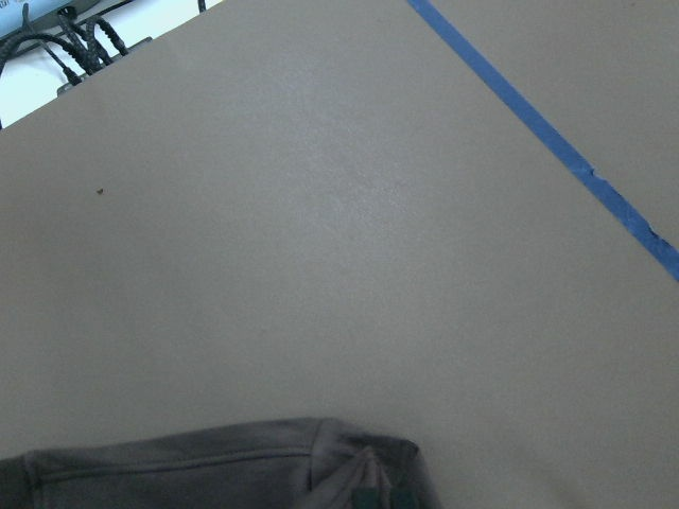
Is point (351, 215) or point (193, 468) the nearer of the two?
point (193, 468)

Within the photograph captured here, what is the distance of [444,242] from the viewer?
0.24 meters

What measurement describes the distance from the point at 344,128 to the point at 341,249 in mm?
72

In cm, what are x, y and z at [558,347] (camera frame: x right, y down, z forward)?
(9.7, 4.2, 21.9)

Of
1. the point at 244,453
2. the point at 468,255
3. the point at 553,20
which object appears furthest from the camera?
the point at 553,20

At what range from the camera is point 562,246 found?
235mm

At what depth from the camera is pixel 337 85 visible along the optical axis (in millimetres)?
284

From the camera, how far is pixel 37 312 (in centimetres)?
25.4

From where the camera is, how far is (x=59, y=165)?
28.6 centimetres

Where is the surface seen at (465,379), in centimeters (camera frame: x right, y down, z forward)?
(5.6, 5.6, 21.9)

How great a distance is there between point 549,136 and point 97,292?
0.817 ft

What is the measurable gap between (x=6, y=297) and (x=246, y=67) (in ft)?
0.61

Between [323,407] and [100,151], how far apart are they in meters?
0.20

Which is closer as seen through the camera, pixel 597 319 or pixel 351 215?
pixel 597 319

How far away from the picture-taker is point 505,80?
271 millimetres

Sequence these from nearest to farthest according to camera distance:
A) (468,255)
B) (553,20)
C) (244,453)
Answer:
1. (244,453)
2. (468,255)
3. (553,20)

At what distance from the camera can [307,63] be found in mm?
292

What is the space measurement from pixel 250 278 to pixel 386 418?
94mm

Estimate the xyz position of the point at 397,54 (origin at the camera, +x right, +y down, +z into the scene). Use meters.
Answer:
(0.033, -0.116, 0.286)

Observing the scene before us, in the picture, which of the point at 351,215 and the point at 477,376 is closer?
the point at 477,376

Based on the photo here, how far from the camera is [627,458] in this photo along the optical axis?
201 mm

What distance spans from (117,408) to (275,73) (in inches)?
7.93

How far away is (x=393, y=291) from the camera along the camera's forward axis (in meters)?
0.24
